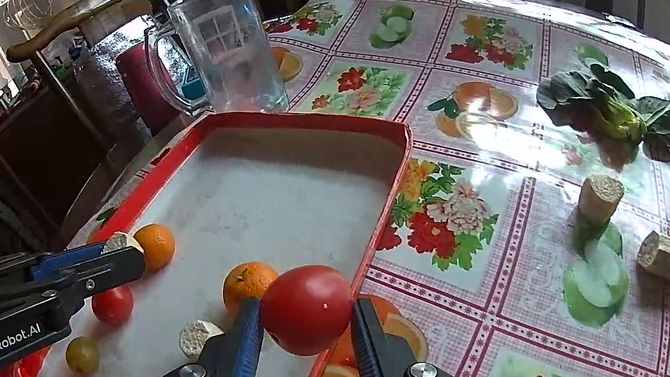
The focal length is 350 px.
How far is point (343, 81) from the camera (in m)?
0.357
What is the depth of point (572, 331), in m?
0.138
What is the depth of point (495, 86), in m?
0.281
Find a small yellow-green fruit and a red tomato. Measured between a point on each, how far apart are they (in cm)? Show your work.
Small yellow-green fruit: pixel (82, 354), depth ≈ 18.1 cm
Red tomato: pixel (307, 309), depth ≈ 10.8 cm
Offset in the image plane ≈ 15.9 cm
Depth offset = 18.1 − 10.8 = 7.3 cm
Total distance = √(offset in the image plane² + depth offset²) = √(15.9² + 7.3²) = 17.5 cm
